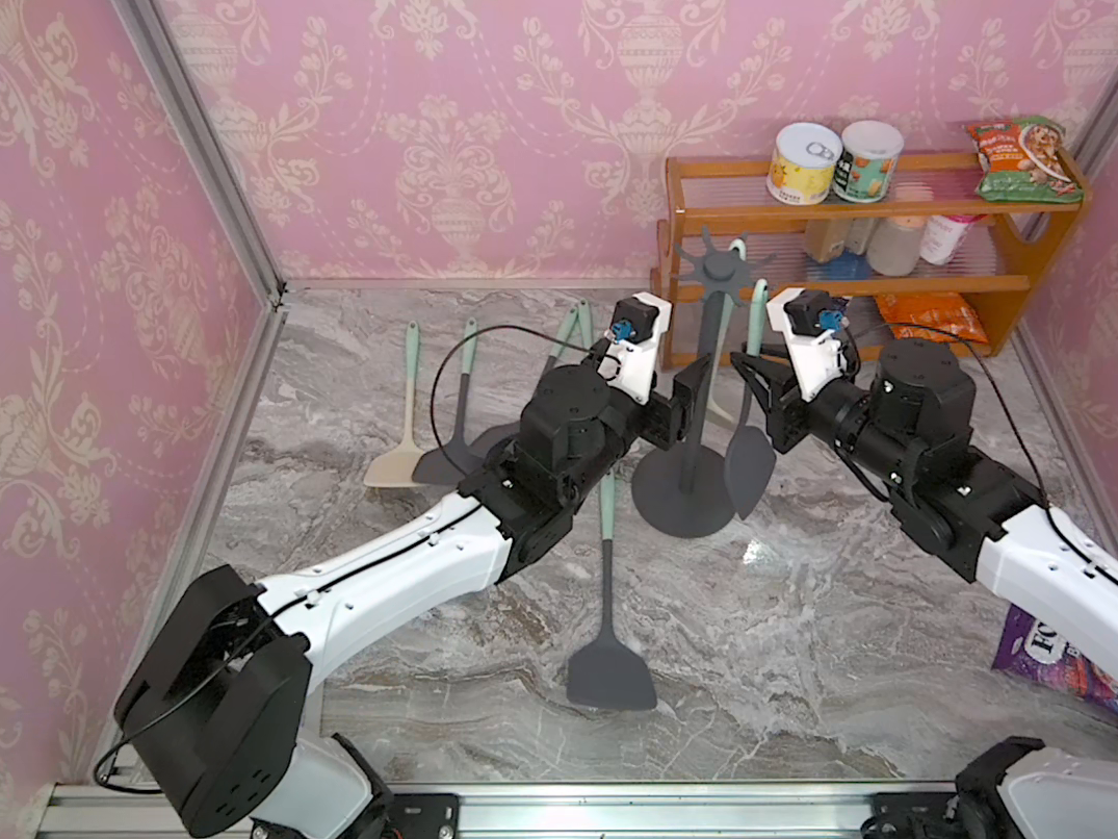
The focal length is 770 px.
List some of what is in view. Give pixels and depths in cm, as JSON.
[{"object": "mint grey ladle", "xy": [749, 462], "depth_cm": 82.5}, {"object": "mint beige scraper spatula", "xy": [405, 461], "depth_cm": 99.7}, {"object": "mint grey solid spatula", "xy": [613, 674], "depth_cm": 84.7}, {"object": "wooden three-tier shelf", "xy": [907, 248], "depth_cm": 101.1}, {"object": "pink lid white jar", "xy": [895, 244], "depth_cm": 101.0}, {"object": "purple Foxs candy bag", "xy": [1021, 652], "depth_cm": 84.3}]
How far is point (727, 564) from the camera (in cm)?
93.6
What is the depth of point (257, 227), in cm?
117.5
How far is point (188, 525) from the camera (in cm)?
102.4
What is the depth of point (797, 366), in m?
0.65
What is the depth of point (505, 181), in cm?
110.6
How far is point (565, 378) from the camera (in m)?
0.61
